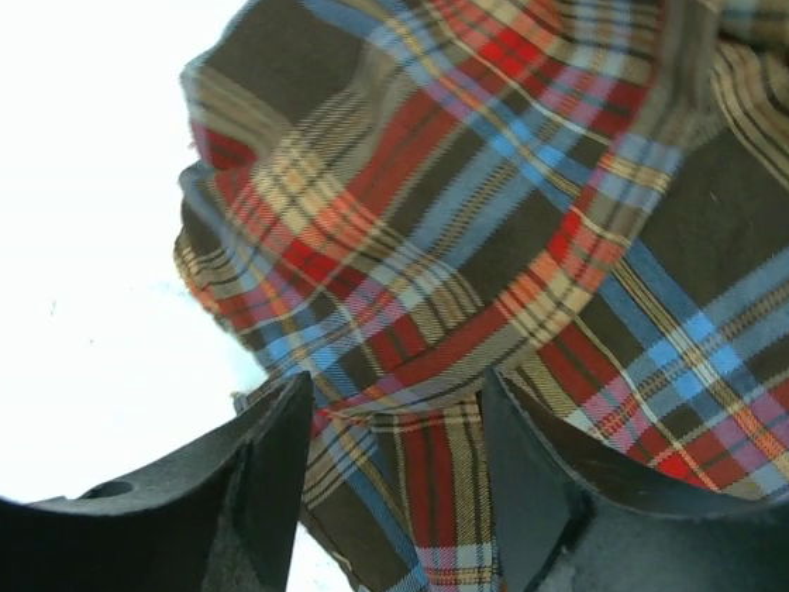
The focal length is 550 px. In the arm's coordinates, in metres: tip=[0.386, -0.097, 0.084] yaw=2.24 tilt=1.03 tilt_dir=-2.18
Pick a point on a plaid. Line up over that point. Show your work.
Plaid: pixel (561, 181)
Going straight down, the gripper lands at: (442, 381)
Gap right in the picture ≈ 0.037 m
Gap up in the picture ≈ 0.063 m
Picture right, in the arm's axes = (cos(yaw), sin(yaw)) = (cos(2.24), sin(2.24)) = (-0.620, 0.784)
Picture up, in the arm's axes = (-sin(yaw), cos(yaw)) = (-0.784, -0.620)
Move = gap right × picture right + gap up × picture up = 0.037 × (-0.620, 0.784) + 0.063 × (-0.784, -0.620) = (-0.072, -0.010) m
Goal = tip + move = (0.386, -0.097) + (-0.072, -0.010) = (0.314, -0.107) m
Length of the move = √((-0.072)² + (-0.010)²) = 0.073 m
Lined up before moving (within 0.02 m)? 0.073 ≥ 0.02, so no
